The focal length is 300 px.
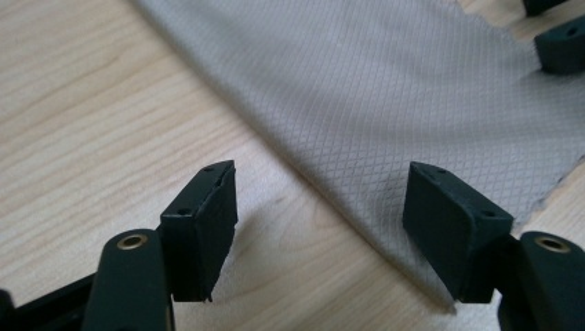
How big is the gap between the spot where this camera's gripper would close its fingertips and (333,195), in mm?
7

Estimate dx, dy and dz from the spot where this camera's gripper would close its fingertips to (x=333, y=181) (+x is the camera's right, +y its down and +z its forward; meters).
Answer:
(0.006, -0.001, 0.004)

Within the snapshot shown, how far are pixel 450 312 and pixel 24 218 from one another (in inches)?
6.32

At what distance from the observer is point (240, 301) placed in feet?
0.33

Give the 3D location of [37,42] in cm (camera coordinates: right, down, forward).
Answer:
(-13.8, -6.7, 16.1)

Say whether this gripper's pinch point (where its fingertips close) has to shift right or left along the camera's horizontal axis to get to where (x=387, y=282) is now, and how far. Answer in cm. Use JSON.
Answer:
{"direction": "right", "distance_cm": 2.2}

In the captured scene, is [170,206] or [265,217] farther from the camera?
[265,217]

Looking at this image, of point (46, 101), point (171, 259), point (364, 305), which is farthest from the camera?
point (46, 101)

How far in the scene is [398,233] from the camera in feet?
0.35

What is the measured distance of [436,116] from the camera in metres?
0.13

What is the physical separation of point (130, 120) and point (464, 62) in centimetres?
15.7

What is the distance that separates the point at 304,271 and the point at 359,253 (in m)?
0.02

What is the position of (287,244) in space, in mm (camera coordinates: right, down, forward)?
(-2, 28, 108)

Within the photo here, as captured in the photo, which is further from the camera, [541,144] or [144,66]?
[144,66]

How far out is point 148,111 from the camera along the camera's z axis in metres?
0.14

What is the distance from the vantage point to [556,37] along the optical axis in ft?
0.39

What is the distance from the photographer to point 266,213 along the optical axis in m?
0.11

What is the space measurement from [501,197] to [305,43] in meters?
0.11

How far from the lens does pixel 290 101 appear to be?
132 millimetres

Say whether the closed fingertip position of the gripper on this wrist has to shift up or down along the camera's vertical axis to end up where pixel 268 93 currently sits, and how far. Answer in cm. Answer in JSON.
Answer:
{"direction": "up", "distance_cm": 4.0}

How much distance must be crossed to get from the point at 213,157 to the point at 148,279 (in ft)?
0.24

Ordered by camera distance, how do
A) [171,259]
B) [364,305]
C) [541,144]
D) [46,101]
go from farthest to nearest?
[46,101] > [541,144] > [364,305] > [171,259]

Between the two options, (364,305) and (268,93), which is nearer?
(364,305)

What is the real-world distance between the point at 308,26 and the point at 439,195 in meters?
0.12

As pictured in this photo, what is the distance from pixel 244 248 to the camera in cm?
10.8

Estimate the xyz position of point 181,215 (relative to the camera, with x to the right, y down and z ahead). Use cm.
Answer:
(-2.4, 1.1, 6.6)

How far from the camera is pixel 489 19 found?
0.15 meters
